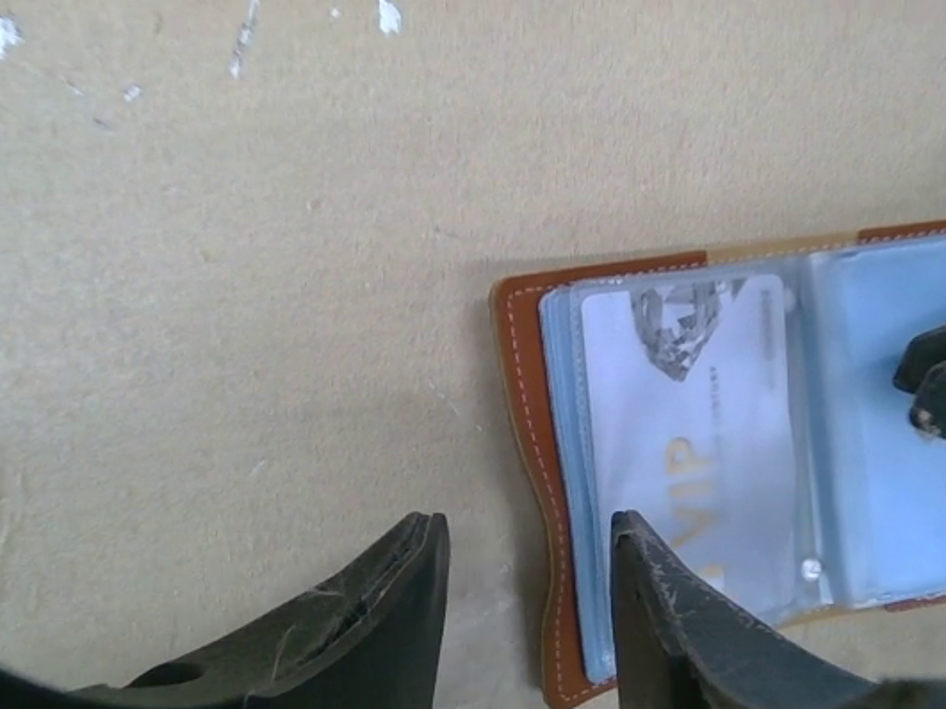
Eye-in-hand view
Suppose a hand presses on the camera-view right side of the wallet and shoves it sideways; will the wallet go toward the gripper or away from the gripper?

toward the gripper

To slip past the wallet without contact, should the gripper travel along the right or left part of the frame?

left

